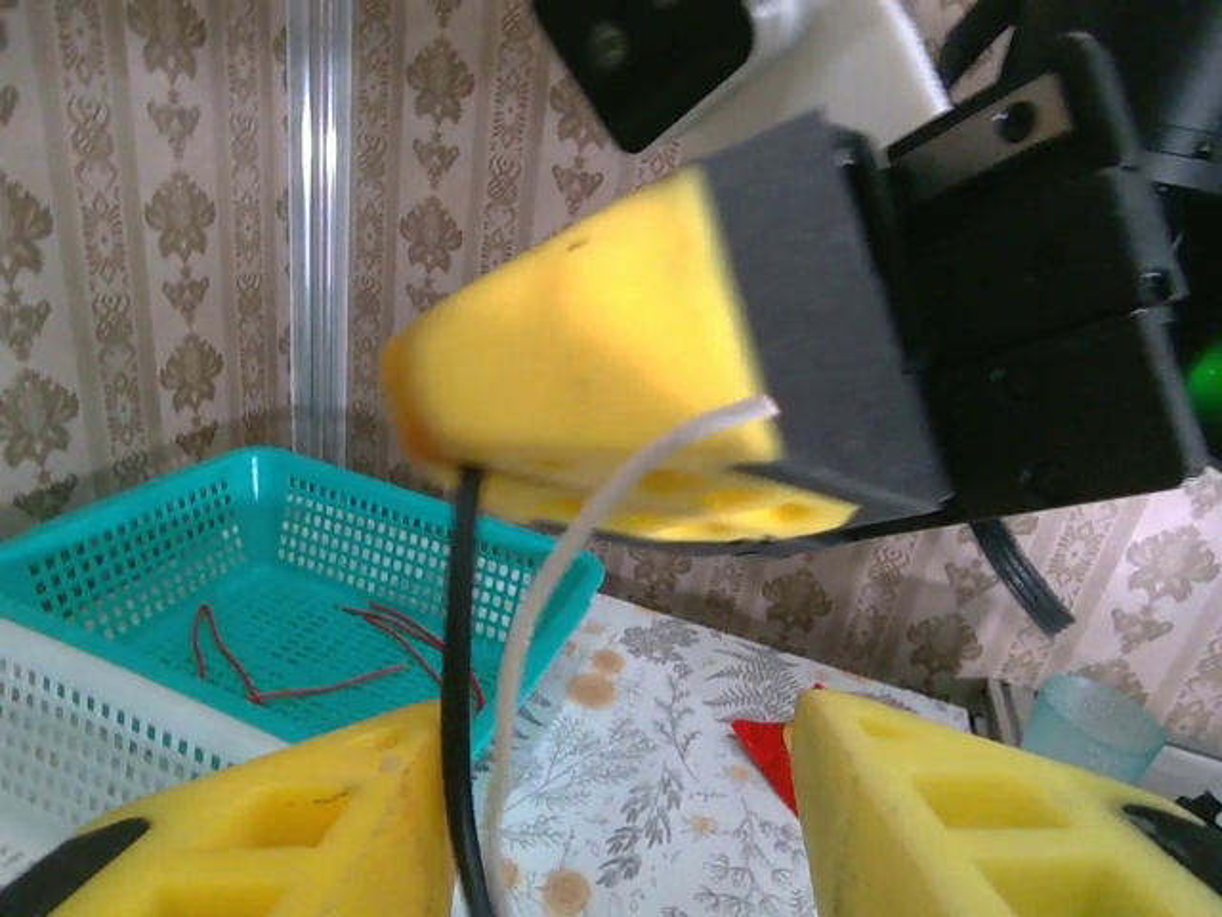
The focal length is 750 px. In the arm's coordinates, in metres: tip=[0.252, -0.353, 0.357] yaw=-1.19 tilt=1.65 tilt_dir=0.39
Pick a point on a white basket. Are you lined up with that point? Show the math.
White basket: at (96, 736)
Spot straight below the gripper: (631, 732)
Error right in the picture ≈ -0.252 m
Error up in the picture ≈ 0.238 m
Picture right, in the arm's axes = (cos(yaw), sin(yaw)) = (cos(-1.19), sin(-1.19)) = (0.372, -0.928)
Picture up, in the arm's axes = (-sin(yaw), cos(yaw)) = (0.928, 0.372)
Move = error right × picture right + error up × picture up = -0.252 × (0.372, -0.928) + 0.238 × (0.928, 0.372) = (0.127, 0.322) m
Target = tip + move = (0.252, -0.353) + (0.127, 0.322) = (0.379, -0.031) m
Length of the move = √(0.127² + 0.322²) = 0.346 m
Lined up (within 0.02 m)? 0.346 ≥ 0.02, so no
